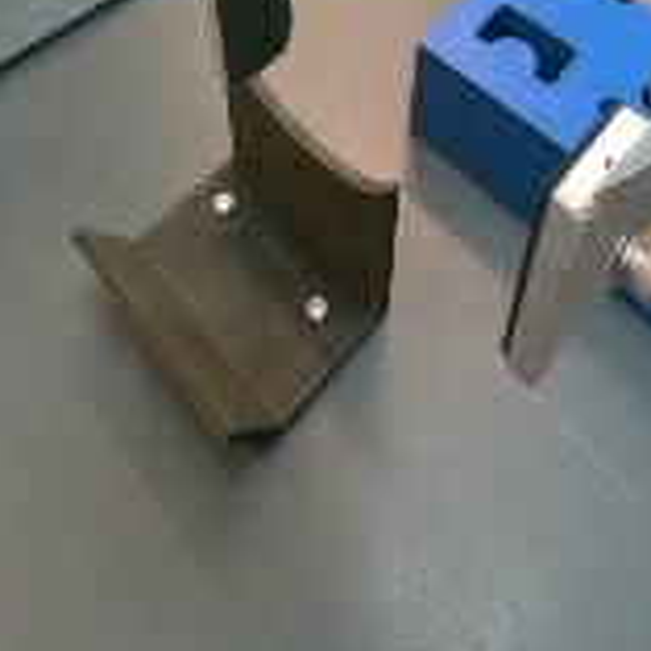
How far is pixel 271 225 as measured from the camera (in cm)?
36.0

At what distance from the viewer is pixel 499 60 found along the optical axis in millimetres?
353

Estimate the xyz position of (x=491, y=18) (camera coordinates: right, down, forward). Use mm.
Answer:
(98, -135, 372)

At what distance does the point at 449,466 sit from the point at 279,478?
8.0 cm

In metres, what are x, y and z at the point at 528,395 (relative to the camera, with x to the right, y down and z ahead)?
(0.102, 0.026, 0.320)

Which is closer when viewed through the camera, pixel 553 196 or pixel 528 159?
pixel 553 196

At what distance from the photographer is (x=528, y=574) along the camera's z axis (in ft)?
0.930

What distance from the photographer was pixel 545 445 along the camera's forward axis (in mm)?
309

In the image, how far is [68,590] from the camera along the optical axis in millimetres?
285

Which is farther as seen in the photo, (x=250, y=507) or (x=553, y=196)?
(x=250, y=507)

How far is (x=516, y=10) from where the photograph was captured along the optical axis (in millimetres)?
372

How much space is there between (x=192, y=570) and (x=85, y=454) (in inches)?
2.76

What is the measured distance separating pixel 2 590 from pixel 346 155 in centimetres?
24.8

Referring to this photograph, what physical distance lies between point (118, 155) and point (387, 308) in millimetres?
182

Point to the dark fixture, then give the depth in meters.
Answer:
[246, 292], 0.341 meters

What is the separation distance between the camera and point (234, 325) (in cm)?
33.3

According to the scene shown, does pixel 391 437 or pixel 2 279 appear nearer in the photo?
pixel 391 437

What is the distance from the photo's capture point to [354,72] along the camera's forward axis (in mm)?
423
